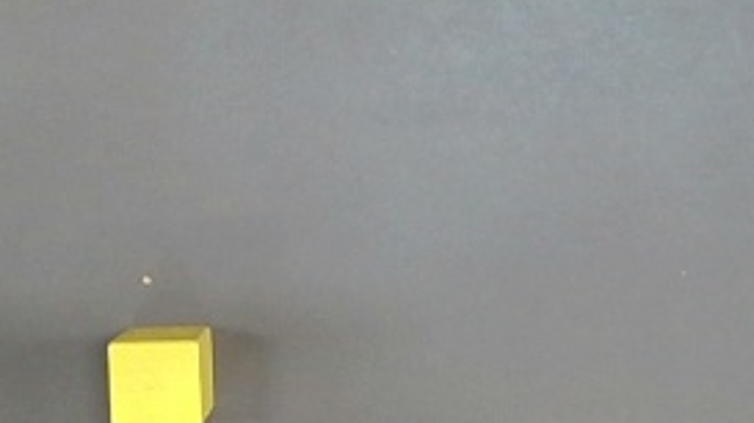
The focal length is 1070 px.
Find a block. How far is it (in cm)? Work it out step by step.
Location: (158, 366)
Edge pixels: (109, 378), (211, 378)
Span in pixels = 211 - 109 = 102 px
Physical span: about 5.3 cm
Distance = focal length * physical span / span in pixels = 1070 * 5.3 / 102 = 55.6 cm
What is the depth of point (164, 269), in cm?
61.4
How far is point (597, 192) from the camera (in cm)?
61.0
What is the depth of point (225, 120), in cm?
60.5
